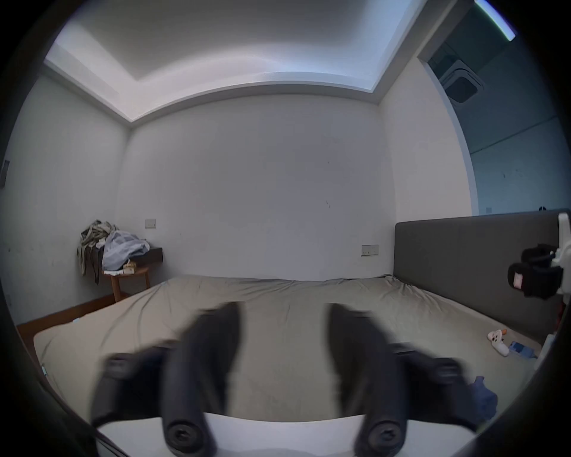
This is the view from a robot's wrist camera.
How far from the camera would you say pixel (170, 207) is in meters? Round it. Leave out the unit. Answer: 1.4
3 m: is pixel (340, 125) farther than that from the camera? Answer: No
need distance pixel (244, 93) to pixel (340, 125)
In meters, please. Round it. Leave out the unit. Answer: 1.1
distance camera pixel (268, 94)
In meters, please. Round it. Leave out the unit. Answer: 1.4
